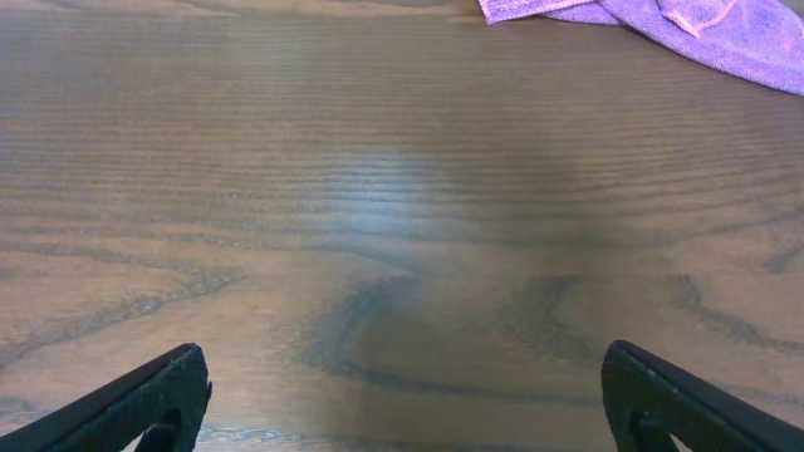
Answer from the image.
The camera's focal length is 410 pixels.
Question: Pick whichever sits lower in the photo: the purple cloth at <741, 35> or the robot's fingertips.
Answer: the robot's fingertips

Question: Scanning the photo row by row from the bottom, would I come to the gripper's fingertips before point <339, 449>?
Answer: no

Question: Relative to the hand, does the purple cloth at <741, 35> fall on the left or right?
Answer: right

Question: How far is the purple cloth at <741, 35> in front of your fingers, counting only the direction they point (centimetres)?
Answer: 21.8 centimetres

